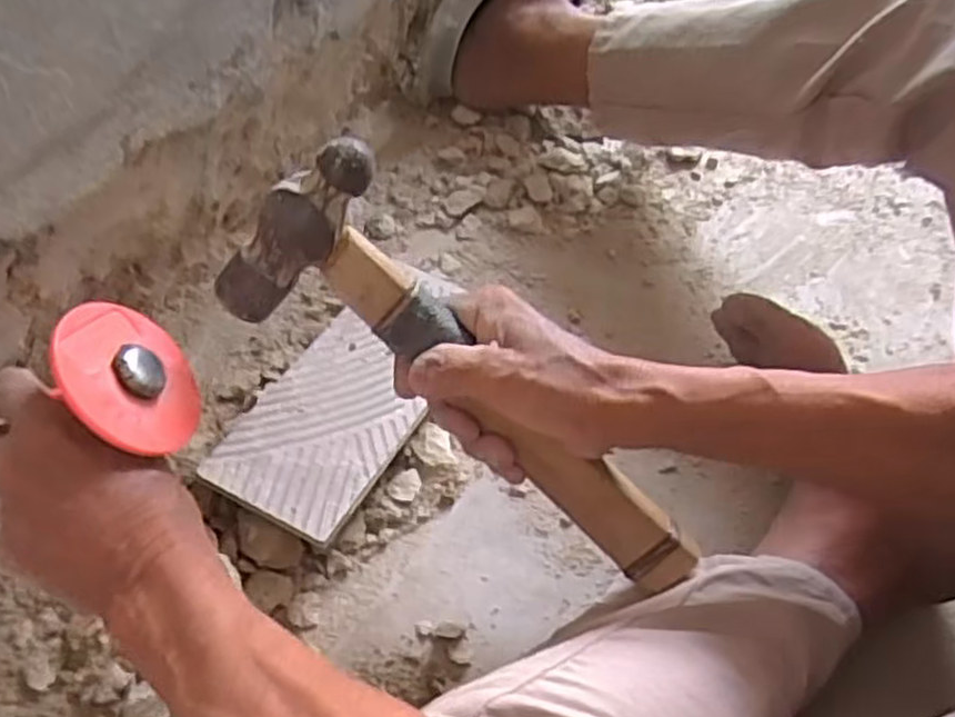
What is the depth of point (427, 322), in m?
0.419
